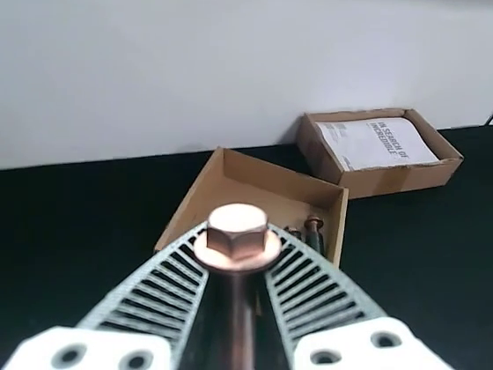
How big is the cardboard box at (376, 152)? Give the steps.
Actual size ~ 21.1 cm
Edge pixels: (306, 157), (454, 148)
Size in the image = sqrt((454 - 306)**2 + (157 - 148)**2) = 148 px
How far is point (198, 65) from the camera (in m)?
0.42
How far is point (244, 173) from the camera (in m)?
0.45
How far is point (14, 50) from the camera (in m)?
0.34
